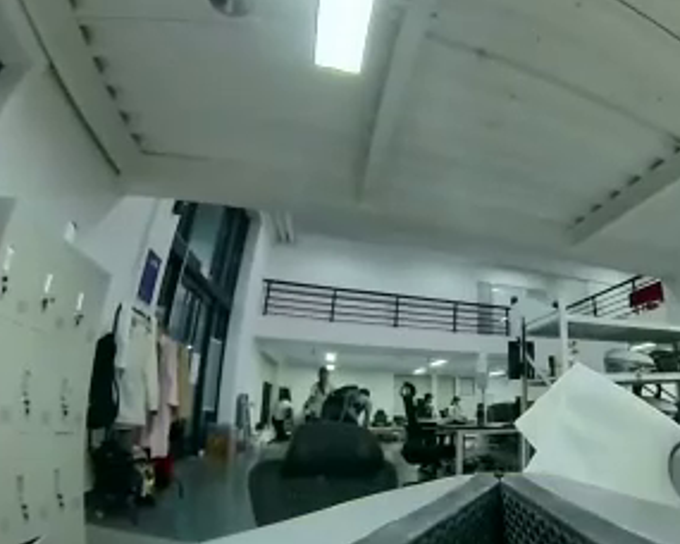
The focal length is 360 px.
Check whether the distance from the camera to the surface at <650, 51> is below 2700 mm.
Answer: Yes
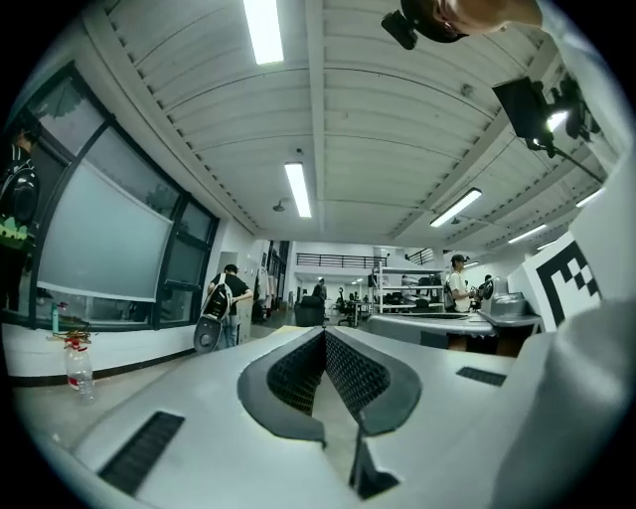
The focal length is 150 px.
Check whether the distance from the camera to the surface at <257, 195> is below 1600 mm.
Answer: No
